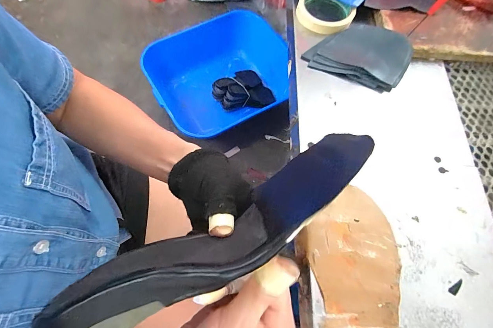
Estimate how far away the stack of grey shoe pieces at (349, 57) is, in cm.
39.4
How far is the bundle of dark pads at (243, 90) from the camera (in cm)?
115.6
